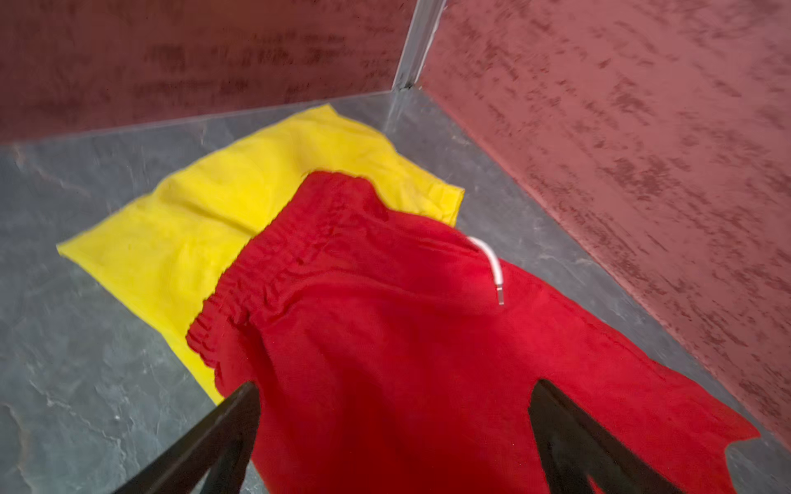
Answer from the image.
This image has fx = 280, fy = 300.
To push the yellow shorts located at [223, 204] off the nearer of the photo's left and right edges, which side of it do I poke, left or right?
right
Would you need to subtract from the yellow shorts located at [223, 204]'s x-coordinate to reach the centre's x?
no
